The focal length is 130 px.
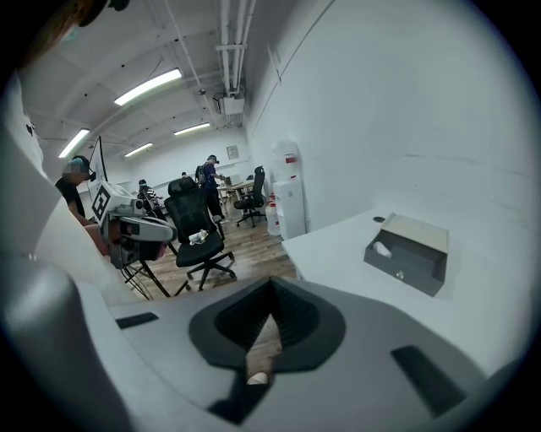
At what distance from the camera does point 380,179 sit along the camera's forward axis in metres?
0.55

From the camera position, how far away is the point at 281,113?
4.707ft

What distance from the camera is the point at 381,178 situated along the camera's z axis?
538 millimetres

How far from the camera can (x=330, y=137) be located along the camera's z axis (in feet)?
2.66

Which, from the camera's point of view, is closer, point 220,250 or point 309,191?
point 220,250

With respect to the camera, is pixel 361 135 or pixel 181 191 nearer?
pixel 361 135

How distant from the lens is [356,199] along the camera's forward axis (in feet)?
2.49

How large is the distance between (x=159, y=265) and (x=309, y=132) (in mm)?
2970

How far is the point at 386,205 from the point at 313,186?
0.77 m

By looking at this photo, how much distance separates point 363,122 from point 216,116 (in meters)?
4.40

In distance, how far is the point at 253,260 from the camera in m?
1.59

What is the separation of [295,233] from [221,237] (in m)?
0.94

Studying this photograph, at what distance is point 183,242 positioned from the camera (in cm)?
138.3

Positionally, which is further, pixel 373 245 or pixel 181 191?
pixel 181 191

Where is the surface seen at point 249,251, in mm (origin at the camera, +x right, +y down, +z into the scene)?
(-288, 519, 1784)

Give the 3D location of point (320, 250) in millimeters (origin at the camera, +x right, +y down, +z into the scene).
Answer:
(186, 129, 440)

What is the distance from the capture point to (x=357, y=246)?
1.322 ft
